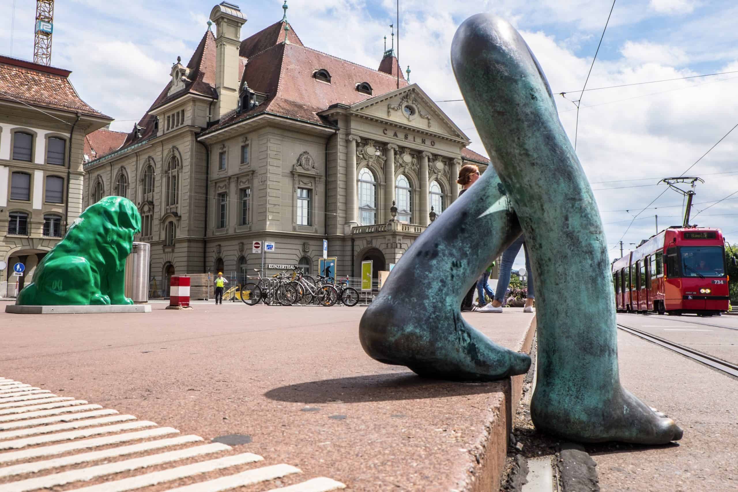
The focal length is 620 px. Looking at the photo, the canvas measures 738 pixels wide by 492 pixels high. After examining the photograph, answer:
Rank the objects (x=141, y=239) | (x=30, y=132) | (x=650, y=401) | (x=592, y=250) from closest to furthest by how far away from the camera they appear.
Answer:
(x=592, y=250) → (x=650, y=401) → (x=30, y=132) → (x=141, y=239)

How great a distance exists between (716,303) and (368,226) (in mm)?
20766

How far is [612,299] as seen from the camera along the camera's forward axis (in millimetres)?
2021

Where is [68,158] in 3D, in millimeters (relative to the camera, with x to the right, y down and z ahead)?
(-16777, -4872, 34312)

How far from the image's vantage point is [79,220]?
11.7 metres

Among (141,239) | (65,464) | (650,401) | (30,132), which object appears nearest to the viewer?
(65,464)

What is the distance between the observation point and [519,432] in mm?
2162

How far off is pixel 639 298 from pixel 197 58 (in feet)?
108

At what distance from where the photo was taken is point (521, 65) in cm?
202

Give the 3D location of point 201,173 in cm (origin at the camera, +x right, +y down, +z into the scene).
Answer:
(-1066, -462, 3925)

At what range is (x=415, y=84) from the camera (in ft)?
129

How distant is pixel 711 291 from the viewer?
18.3m

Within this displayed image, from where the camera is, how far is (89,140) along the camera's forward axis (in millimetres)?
56625

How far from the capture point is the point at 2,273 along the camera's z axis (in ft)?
105

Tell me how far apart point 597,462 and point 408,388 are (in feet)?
2.12

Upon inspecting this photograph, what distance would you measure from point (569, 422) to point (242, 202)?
3605cm

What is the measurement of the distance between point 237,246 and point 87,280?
24816mm

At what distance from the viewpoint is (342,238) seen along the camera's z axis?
121 feet

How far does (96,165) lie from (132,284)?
3838cm

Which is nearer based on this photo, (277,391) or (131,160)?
(277,391)

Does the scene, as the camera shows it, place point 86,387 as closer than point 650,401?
Yes

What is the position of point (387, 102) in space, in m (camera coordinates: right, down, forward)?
(1.16, -8.91, 38.25)

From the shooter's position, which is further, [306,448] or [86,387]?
[86,387]
